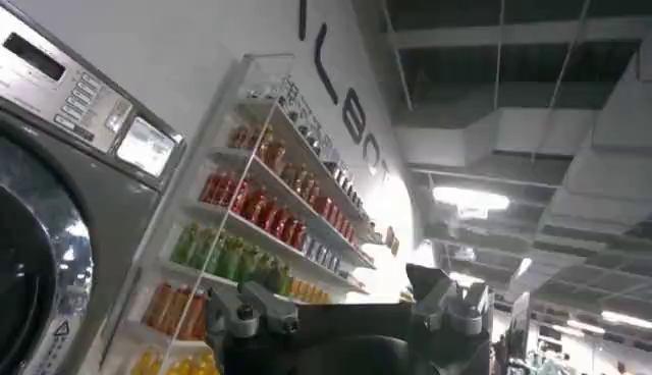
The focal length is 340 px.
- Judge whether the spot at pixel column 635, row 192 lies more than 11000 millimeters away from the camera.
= No.
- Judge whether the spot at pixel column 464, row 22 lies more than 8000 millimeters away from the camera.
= No.
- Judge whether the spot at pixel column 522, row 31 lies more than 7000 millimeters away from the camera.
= No.
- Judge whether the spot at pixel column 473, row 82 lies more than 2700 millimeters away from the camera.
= Yes.
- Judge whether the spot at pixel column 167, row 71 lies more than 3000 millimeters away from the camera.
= No.
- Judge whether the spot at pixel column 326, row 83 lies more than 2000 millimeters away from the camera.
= Yes.
